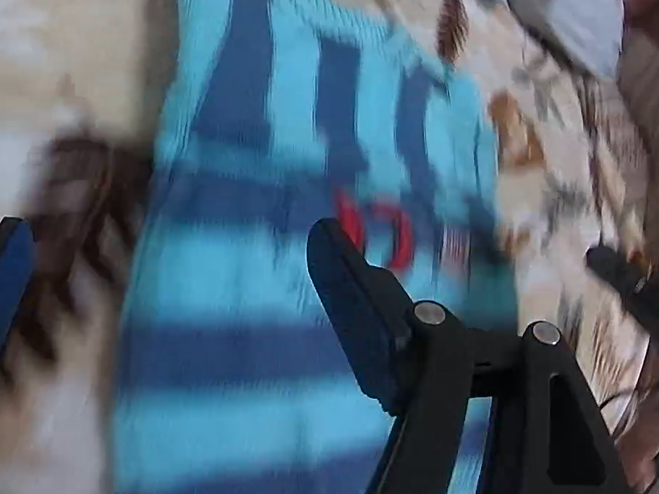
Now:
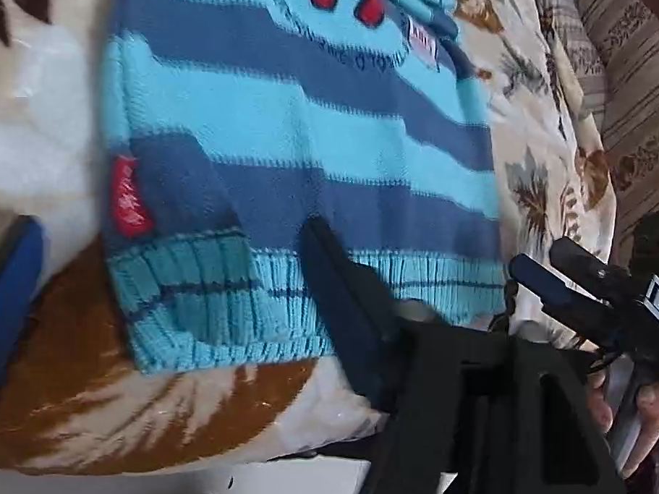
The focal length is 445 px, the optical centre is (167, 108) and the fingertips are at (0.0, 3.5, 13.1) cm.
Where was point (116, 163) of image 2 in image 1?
out of view
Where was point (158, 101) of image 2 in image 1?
[163, 453]
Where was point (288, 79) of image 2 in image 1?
[295, 383]
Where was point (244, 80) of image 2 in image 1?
[247, 404]
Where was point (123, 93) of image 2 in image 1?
[128, 453]
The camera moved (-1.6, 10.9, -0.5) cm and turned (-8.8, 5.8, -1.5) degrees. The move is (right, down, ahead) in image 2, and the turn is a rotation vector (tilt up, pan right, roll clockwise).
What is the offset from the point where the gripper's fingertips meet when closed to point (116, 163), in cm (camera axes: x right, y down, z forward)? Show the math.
In image 1: out of view, so can't triangulate
Estimated depth ~ 13.5 cm
Right of the camera = (x - centre x) * depth / focal length = (116 - 167) * 13.5 / 445 = -1.5 cm
Down from the camera = (y - centre y) * depth / focal length = (163 - 108) * 13.5 / 445 = 1.7 cm
Offset = (right, down, depth) - fingertips = (-1.5, 1.7, 13.5) - (0.0, 3.5, 13.1) = (-1.5, -1.8, 0.4) cm
Between the fingers? maybe
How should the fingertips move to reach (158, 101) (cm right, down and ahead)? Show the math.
In image 1: (163, 453)
Lens distortion: too large to triangulate
Estimated depth ~ 15.2 cm
Right of the camera = (x - centre x) * depth / focal length = (158 - 167) * 15.2 / 445 = -0.3 cm
Down from the camera = (y - centre y) * depth / focal length = (101 - 108) * 15.2 / 445 = -0.2 cm
Offset = (right, down, depth) - fingertips = (-0.3, -0.2, 15.2) - (0.0, 3.5, 13.1) = (-0.3, -3.7, 2.1) cm
Between the fingers? no
